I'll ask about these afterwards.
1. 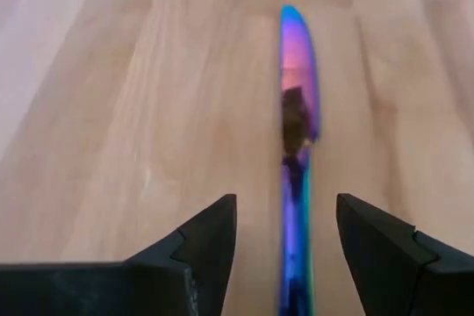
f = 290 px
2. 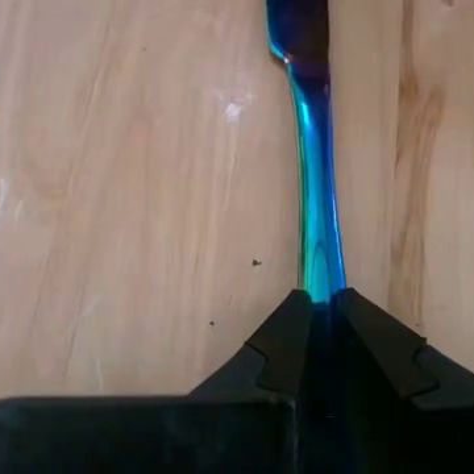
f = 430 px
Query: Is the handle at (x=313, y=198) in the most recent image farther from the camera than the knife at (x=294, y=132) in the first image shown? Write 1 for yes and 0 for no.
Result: 0
